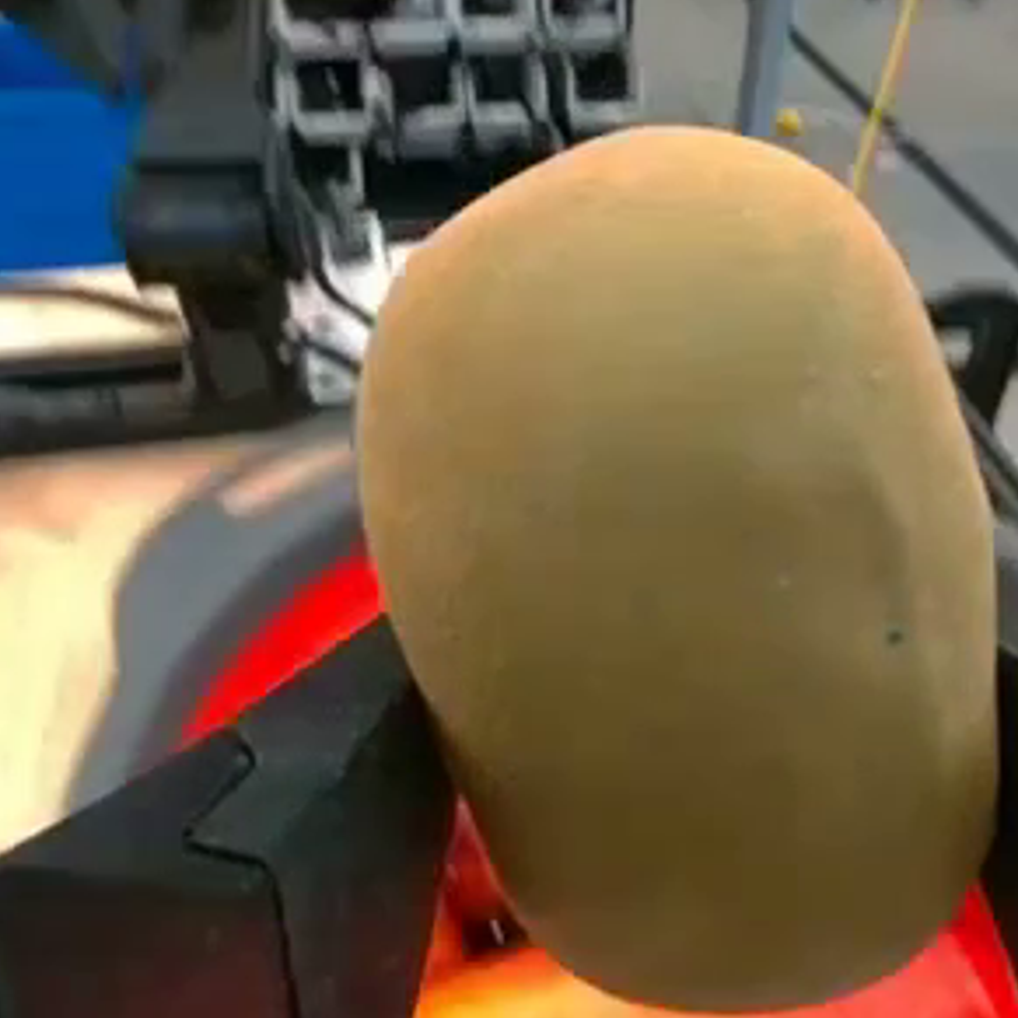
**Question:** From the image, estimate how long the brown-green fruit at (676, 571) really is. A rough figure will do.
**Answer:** Roughly 66 millimetres.

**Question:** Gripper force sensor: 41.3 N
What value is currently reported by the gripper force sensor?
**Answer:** The gripper force sensor reports 41.3 N.

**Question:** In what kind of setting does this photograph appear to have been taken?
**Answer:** A cluttered area with mechanical equipment.

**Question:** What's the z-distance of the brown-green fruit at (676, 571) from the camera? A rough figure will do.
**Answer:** Looks like 77 millimetres.

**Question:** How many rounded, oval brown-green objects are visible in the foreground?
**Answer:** There is one rounded, oval brown-green object in the foreground.

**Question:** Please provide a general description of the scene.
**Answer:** A smooth, oval brown-green object fills much of the foreground, beside a black jointed part and some bright red and orange areas. Behind it are blurred dark and grey pieces of equipment, with a blue area at the upper left and a thin yellow line at the upper right.

